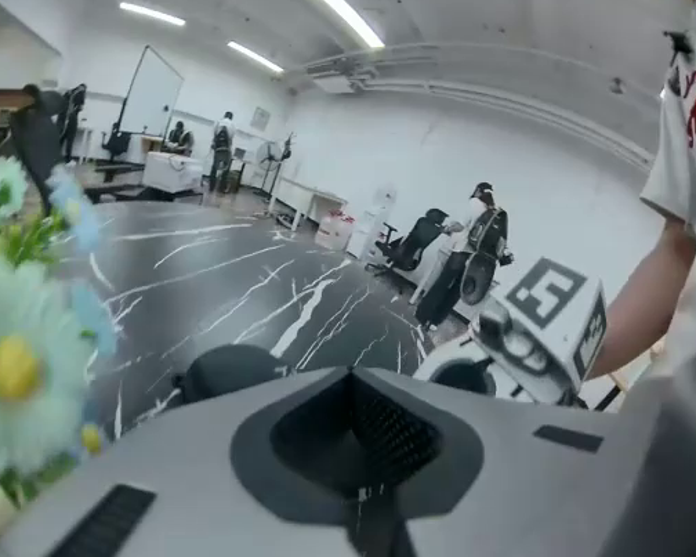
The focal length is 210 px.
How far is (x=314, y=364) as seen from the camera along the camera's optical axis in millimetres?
235

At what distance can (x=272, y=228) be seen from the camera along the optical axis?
62.4cm

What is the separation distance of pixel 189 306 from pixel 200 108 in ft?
18.526

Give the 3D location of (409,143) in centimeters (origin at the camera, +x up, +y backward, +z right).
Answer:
(217.5, -290.1, 100.1)

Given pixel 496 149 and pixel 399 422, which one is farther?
pixel 496 149

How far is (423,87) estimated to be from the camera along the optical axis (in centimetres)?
222.2

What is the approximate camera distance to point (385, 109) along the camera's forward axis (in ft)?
9.991

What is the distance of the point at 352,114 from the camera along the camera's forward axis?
3.428m

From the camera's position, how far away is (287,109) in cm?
431.8

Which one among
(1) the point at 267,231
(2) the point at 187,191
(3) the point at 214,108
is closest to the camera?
(1) the point at 267,231

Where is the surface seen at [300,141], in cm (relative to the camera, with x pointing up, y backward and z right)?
(323.3, -427.7, -112.6)

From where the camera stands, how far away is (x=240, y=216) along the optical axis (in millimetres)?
601

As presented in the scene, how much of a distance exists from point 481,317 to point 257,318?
25.6cm

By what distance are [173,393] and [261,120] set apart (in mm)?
5970

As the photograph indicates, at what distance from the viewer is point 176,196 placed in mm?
1200

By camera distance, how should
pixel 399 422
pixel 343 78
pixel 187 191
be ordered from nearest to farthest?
pixel 399 422 → pixel 187 191 → pixel 343 78

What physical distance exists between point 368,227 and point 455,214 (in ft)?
4.287

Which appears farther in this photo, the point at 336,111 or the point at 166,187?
the point at 336,111

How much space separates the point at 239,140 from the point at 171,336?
18.658 feet

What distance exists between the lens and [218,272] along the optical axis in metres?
0.309

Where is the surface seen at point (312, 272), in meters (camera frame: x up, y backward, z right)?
(0.012, -0.460, -0.079)

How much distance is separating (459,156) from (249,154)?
4.670m

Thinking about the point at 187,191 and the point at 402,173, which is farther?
the point at 402,173
